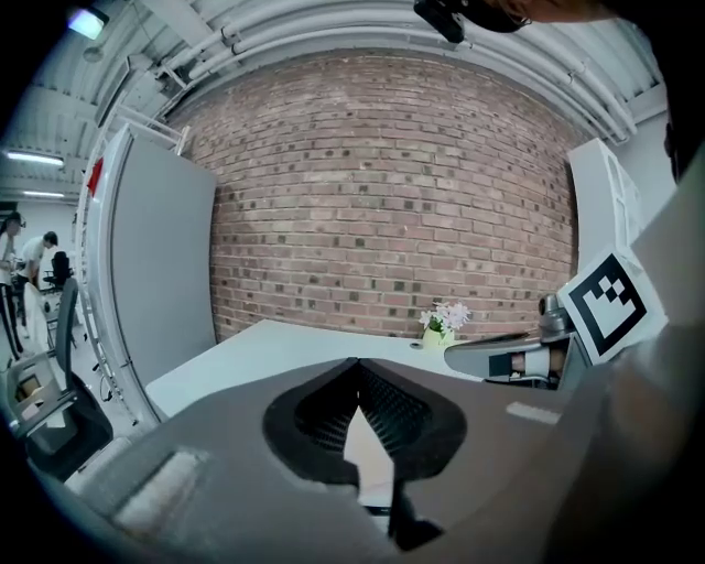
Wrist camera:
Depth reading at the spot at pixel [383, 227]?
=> 67.3 cm.
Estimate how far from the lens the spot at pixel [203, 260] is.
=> 66.7 cm.
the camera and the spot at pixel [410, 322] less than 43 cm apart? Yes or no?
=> No.
